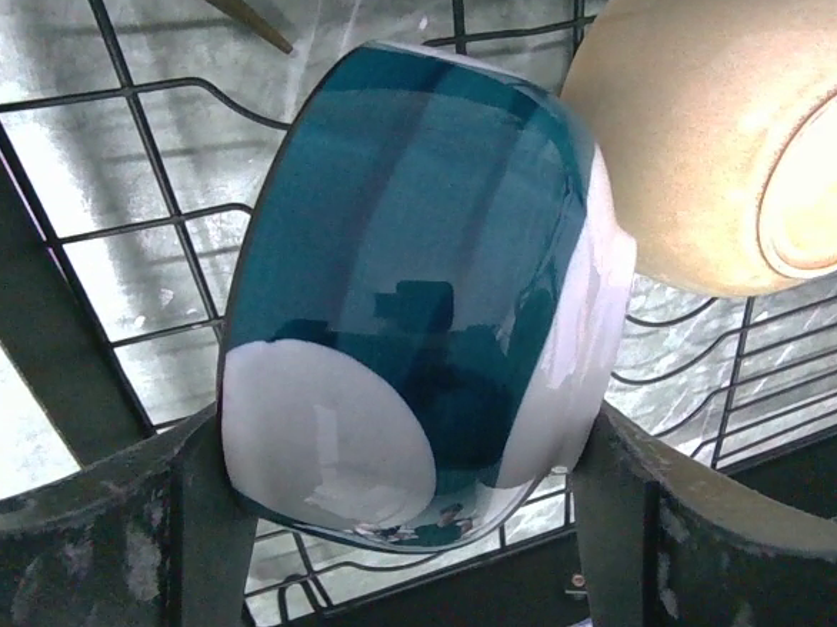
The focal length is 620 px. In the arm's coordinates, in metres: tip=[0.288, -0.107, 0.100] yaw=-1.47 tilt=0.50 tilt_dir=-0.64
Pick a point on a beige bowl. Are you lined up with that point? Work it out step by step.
Beige bowl: at (753, 82)
Where the gripper would land: (421, 394)
Error right in the image ≈ 0.090 m
Error up in the image ≈ 0.066 m
Image right, in the arm's axes = (cos(yaw), sin(yaw)) = (cos(-1.47), sin(-1.47)) = (0.101, -0.995)
Image up, in the arm's axes = (-sin(yaw), cos(yaw)) = (0.995, 0.101)
Move = error right × image right + error up × image up = 0.090 × (0.101, -0.995) + 0.066 × (0.995, 0.101) = (0.075, -0.083) m
Target = tip + move = (0.288, -0.107) + (0.075, -0.083) = (0.363, -0.190) m
Distance to move = √(0.075² + (-0.083)²) = 0.112 m
Lined up (within 0.02 m)? 0.112 ≥ 0.02, so no
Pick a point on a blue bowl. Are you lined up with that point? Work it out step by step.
Blue bowl: at (433, 276)
Where the gripper would land: (421, 394)
Error right in the image ≈ -0.009 m
Error up in the image ≈ 0.048 m
Image right, in the arm's axes = (cos(yaw), sin(yaw)) = (cos(-1.47), sin(-1.47)) = (0.101, -0.995)
Image up, in the arm's axes = (-sin(yaw), cos(yaw)) = (0.995, 0.101)
Move = error right × image right + error up × image up = -0.009 × (0.101, -0.995) + 0.048 × (0.995, 0.101) = (0.047, 0.014) m
Target = tip + move = (0.288, -0.107) + (0.047, 0.014) = (0.335, -0.093) m
Distance to move = √(0.047² + 0.014²) = 0.049 m
Lined up (within 0.02 m)? 0.049 ≥ 0.02, so no
